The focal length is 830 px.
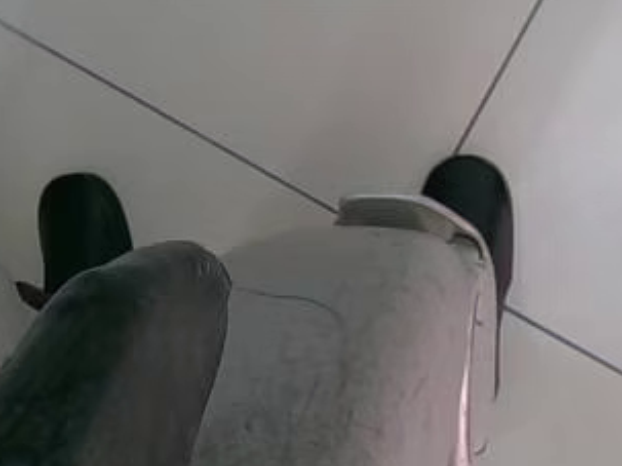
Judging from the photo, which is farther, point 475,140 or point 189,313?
point 475,140

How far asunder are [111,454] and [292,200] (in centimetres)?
55.5

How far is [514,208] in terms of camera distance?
591 millimetres

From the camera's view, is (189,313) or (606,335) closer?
(189,313)

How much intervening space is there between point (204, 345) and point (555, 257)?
52.2cm

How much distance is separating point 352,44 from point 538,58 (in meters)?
0.137

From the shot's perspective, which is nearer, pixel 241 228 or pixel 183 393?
pixel 183 393

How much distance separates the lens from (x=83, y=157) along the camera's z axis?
2.161 ft

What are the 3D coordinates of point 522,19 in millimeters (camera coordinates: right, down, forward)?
(152, -154, 581)

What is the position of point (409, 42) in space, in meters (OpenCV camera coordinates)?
(0.073, -0.140, 0.601)

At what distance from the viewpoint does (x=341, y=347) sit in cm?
15.0

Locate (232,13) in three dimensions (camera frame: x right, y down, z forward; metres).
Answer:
(-0.058, -0.166, 0.630)

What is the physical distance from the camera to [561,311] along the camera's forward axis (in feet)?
1.924

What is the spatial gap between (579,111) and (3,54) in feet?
1.451

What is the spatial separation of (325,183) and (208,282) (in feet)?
1.707

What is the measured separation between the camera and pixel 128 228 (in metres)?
0.655

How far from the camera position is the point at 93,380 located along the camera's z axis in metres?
0.071

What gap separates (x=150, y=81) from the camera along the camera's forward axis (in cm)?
64.5

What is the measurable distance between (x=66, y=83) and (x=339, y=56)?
0.214m

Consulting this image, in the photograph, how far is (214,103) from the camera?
635 millimetres

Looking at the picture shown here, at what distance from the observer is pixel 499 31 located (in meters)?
0.585
